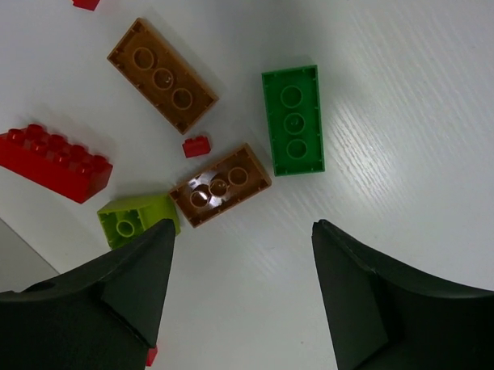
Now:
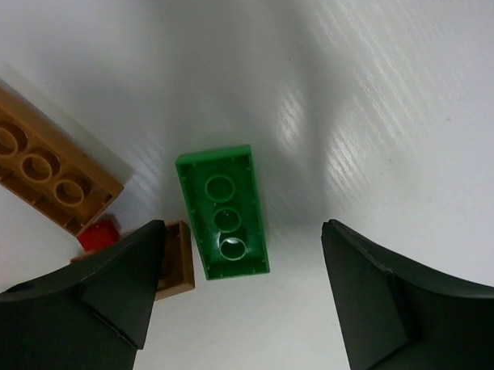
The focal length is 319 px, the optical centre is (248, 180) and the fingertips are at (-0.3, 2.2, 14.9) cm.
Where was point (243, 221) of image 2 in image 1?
[306, 125]
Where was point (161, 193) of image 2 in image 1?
[245, 105]
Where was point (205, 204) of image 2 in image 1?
[280, 109]
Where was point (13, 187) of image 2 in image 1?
[145, 92]
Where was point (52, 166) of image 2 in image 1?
[174, 78]
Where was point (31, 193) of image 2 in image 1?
[157, 98]
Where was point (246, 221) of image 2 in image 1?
[308, 126]
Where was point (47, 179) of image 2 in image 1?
[168, 88]
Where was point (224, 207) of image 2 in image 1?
[293, 112]
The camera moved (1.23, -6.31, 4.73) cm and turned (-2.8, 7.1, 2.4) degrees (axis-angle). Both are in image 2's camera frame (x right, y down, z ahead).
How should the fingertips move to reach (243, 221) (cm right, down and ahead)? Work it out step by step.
Match in image 1: (306, 125)
Lens distortion: small
With the camera's turn undone = (306, 125) rotated by (2.8, -7.1, -2.4) degrees = (264, 108)
Shift in y = 108 − 221 = -113 px
Pixels from centre = 108 − 180 = -72 px
Depth = (focal length × move down − pixels from centre × move ahead) ÷ shift = (319 × (-6.31) − (-72) × 4.73) ÷ (-113) = (-2012.89 − (-340.56)) ÷ (-113) = -1672.33 ÷ (-113) = 14.8 cm
Right of the camera = (x − centre x) × depth ÷ focal length = (243 − 248) × 14.8 ÷ 319 = -0.2 cm
Down from the camera = (y − centre y) × depth ÷ focal length = (221 − 180) × 14.8 ÷ 319 = 1.9 cm
Offset = (right, down, depth) − fingertips = (-0.2, 1.9, 14.8) − (-0.3, 2.2, 14.9) = (0.1, -0.3, -0.1) cm
Between the fingers? yes
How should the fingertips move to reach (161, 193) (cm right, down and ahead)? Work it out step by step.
Match in image 1: (245, 105)
Lens distortion: small
With the camera's turn undone = (245, 105) rotated by (2.8, -7.1, -2.4) degrees = (201, 89)
Shift in y = 89 − 193 = -104 px
Pixels from centre = 89 − 180 = -91 px
Depth = (focal length × move down − pixels from centre × move ahead) ÷ shift = (319 × (-6.31) − (-91) × 4.73) ÷ (-104) = (-2012.89 − (-430.43)) ÷ (-104) = -1582.46 ÷ (-104) = 15.2 cm
Right of the camera = (x − centre x) × depth ÷ focal length = (161 − 248) × 15.2 ÷ 319 = -4.1 cm
Down from the camera = (y − centre y) × depth ÷ focal length = (193 − 180) × 15.2 ÷ 319 = 0.6 cm
Offset = (right, down, depth) − fingertips = (-4.1, 0.6, 15.2) − (-0.3, 2.2, 14.9) = (-3.8, -1.6, 0.3) cm
Between the fingers? maybe
